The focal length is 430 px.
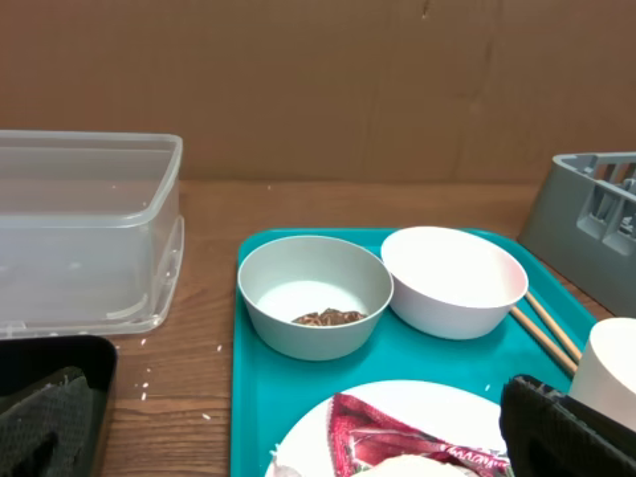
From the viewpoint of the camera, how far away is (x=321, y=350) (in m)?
0.305

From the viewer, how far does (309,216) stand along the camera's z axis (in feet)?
1.754

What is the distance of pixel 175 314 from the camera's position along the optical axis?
1.176 ft

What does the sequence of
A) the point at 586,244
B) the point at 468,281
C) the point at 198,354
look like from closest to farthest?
the point at 198,354 < the point at 468,281 < the point at 586,244

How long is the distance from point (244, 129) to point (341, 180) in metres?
0.158

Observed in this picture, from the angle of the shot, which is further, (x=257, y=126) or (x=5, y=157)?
(x=257, y=126)

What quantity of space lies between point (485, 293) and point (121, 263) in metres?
0.304

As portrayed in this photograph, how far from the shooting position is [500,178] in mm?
671

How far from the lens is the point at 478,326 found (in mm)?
336

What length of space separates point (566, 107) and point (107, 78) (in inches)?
24.58

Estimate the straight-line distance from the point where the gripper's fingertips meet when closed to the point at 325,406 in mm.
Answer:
181

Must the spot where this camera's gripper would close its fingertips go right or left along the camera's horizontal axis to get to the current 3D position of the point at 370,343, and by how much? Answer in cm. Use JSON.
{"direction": "right", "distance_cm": 4.7}

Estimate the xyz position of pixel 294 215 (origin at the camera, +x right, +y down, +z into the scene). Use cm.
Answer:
(-2.9, -2.8, 53.1)

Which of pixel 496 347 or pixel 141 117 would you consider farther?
pixel 141 117

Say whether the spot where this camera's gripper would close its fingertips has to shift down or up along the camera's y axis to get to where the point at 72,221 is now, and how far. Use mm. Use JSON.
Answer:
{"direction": "up", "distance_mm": 45}

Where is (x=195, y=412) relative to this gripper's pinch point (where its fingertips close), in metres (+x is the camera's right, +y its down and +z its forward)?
(-0.075, 0.081, 0.183)

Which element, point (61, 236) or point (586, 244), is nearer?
point (61, 236)

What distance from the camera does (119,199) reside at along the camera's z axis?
45.2cm

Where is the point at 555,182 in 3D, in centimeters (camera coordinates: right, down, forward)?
(25.2, -6.0, 46.7)

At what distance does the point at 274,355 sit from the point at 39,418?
259 mm

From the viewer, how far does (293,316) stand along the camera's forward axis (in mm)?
362

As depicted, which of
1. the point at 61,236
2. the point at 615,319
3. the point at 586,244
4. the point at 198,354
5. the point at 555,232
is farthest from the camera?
the point at 555,232

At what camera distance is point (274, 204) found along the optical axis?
552mm

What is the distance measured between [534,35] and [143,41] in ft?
1.623

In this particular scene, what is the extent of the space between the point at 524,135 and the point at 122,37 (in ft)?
1.832

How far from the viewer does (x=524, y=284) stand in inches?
13.82

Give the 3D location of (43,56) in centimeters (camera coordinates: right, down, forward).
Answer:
(-33.1, -21.9, 49.8)
